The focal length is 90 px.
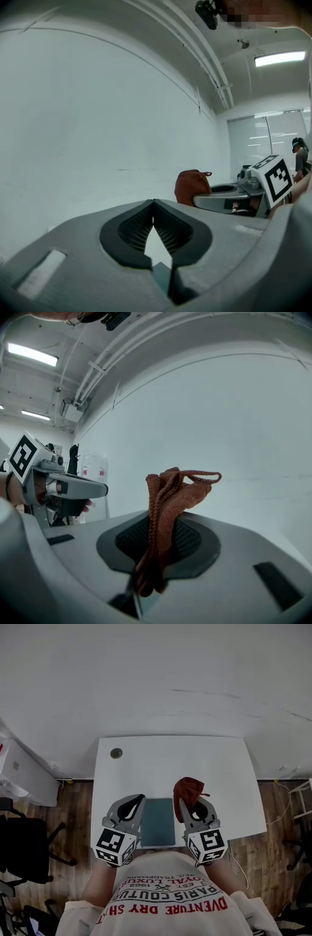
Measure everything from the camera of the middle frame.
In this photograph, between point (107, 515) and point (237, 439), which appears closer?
point (237, 439)

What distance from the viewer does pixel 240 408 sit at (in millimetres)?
376

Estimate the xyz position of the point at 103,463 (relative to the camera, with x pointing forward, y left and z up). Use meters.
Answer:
(1.169, 0.714, 0.050)

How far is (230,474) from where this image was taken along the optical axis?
41.5cm

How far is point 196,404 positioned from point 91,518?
5.224 feet

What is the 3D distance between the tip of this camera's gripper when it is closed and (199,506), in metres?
0.503

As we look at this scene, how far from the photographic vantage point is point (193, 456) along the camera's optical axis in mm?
551

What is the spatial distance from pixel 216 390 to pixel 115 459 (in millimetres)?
1190

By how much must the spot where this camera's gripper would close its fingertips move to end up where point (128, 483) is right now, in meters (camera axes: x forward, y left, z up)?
(0.776, 0.274, -0.102)

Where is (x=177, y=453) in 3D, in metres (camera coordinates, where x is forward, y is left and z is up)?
(0.616, -0.148, 0.099)

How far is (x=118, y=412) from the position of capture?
3.902 ft

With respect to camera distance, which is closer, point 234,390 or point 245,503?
point 245,503

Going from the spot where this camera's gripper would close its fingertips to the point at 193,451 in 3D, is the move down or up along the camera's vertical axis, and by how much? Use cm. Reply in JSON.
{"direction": "up", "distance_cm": 15.7}

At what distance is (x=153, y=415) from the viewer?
2.545 ft

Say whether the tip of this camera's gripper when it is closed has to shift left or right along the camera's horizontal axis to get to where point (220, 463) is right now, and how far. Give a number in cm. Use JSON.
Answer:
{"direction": "right", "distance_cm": 36.7}

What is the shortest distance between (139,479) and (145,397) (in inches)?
34.92

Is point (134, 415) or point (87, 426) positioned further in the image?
point (87, 426)

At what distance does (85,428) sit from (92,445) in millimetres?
1382

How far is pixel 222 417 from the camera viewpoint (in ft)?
1.474

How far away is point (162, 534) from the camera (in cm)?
7.9

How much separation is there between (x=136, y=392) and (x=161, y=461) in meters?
1.023

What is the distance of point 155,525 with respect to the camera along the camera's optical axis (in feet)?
0.267

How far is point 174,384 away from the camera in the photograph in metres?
0.675

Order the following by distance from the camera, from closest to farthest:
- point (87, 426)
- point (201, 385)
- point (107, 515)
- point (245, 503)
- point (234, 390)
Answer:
point (245, 503) → point (234, 390) → point (201, 385) → point (107, 515) → point (87, 426)

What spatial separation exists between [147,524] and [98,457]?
1.300 meters

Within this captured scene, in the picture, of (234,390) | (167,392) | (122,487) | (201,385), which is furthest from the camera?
(122,487)

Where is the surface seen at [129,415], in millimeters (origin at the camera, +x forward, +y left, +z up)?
(1008, 336, 634)
